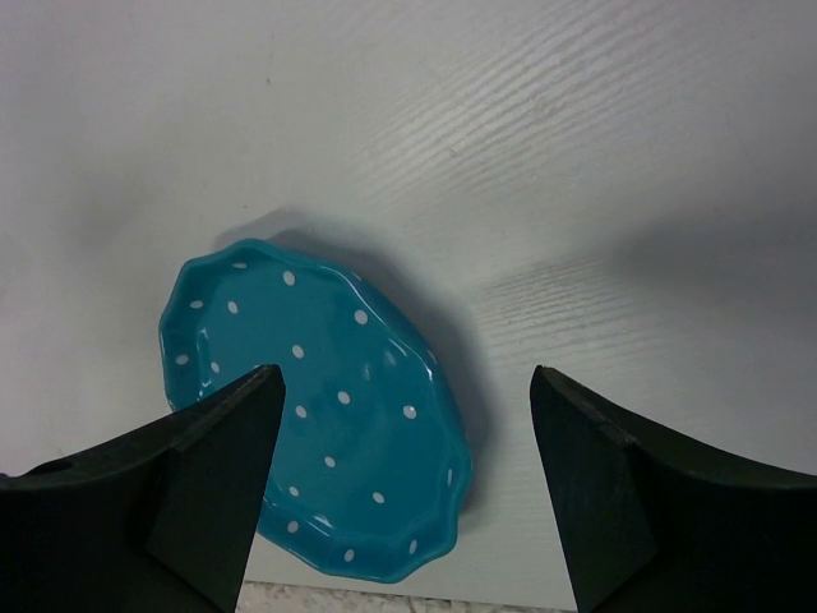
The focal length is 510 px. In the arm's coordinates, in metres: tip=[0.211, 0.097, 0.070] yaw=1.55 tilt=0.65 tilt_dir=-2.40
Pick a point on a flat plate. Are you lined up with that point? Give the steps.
Flat plate: pixel (406, 385)
Spot straight below the gripper: (487, 295)
Gap right in the image: about -0.033 m
Gap up in the image: about -0.046 m
Image right, in the arm's axes = (cos(yaw), sin(yaw)) = (cos(1.55), sin(1.55)) = (0.021, 1.000)
Image up, in the arm's axes = (-sin(yaw), cos(yaw)) = (-1.000, 0.021)
Move = gap right * image right + gap up * image up = -0.033 * (0.021, 1.000) + (-0.046) * (-1.000, 0.021) = (0.045, -0.034) m
New position = tip + move = (0.211, 0.097) + (0.045, -0.034) = (0.256, 0.063) m
Distance to move = sqrt(0.045^2 + (-0.034)^2) = 0.056 m
Lined up (within 0.02 m)? 0.056 >= 0.02, so no
